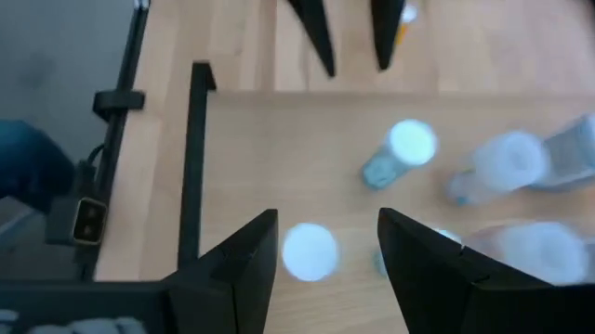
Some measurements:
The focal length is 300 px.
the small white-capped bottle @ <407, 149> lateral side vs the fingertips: Right
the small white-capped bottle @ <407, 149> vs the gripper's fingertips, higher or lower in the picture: Higher
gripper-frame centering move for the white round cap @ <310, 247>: Left 5 mm and down 28 mm
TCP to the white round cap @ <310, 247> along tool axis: 23 mm
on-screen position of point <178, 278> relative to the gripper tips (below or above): Below
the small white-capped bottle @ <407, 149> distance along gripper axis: 62 mm
